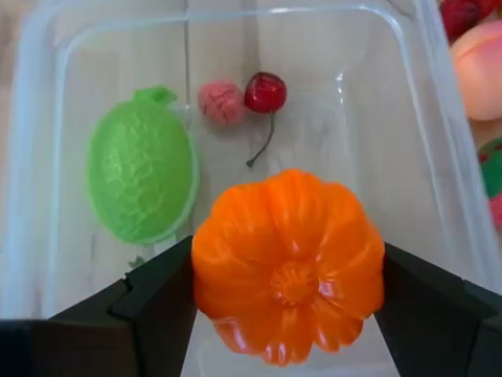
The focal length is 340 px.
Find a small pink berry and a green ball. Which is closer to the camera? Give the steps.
Small pink berry: pixel (222, 103), depth ≈ 18.4 cm
Green ball: pixel (140, 167), depth ≈ 14.1 cm
Comparison: 14.1 < 18.4
Closer to the camera: green ball
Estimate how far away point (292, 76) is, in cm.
20.6
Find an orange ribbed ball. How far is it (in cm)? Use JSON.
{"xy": [287, 266], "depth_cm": 8.6}
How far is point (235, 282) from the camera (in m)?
0.084
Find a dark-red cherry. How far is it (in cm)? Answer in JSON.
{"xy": [265, 93], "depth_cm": 18.2}
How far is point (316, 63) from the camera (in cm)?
20.8
